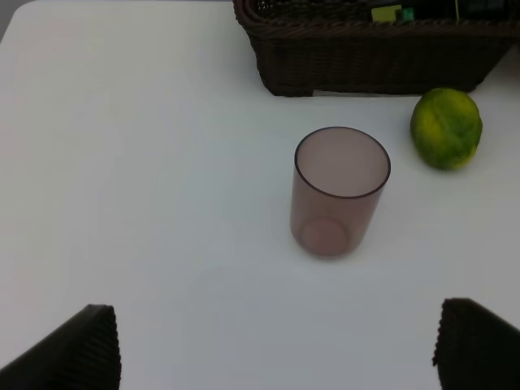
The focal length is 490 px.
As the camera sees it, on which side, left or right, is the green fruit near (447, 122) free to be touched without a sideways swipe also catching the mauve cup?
right
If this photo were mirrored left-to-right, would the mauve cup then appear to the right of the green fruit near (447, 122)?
yes
